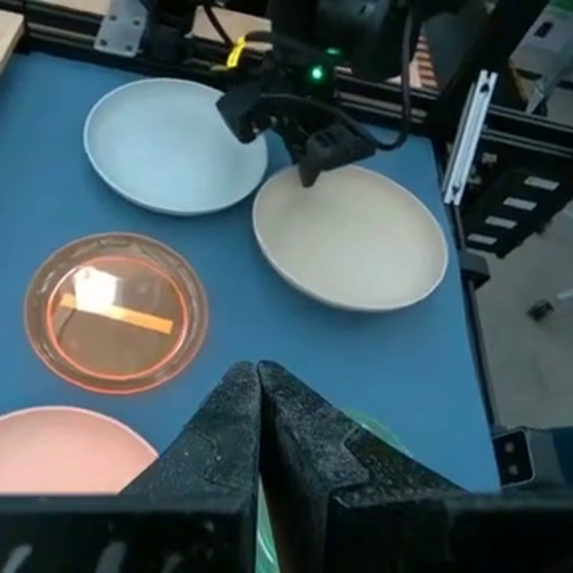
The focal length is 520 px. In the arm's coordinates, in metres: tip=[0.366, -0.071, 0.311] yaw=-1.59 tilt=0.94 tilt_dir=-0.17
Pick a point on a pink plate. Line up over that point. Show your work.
Pink plate: pixel (53, 448)
Going straight down, the gripper lands at: (143, 553)
Gap right in the image ≈ -0.073 m
Gap up in the image ≈ 0.071 m
Image right, in the arm's axes = (cos(yaw), sin(yaw)) = (cos(-1.59), sin(-1.59)) = (-0.019, -1.000)
Image up, in the arm's axes = (-sin(yaw), cos(yaw)) = (1.000, -0.019)
Move = gap right · image right + gap up · image up = -0.073 · (-0.019, -1.000) + 0.071 · (1.000, -0.019) = (0.072, 0.072) m
New position = tip + move = (0.366, -0.071) + (0.072, 0.072) = (0.438, 0.001) m
Length of the move = √(0.072² + 0.072²) = 0.102 m
Lined up already (within 0.02 m)? 0.102 ≥ 0.02, so no
